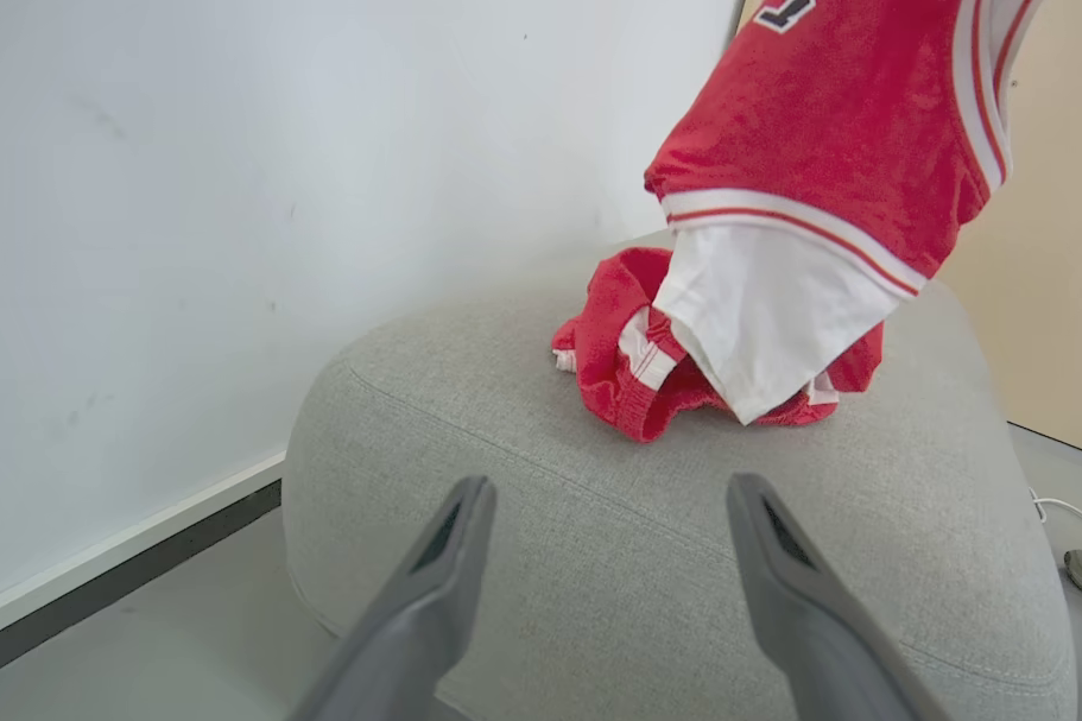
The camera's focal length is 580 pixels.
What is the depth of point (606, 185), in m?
1.168
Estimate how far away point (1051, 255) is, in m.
1.274
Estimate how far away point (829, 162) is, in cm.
27.8
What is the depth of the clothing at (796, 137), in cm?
28.6
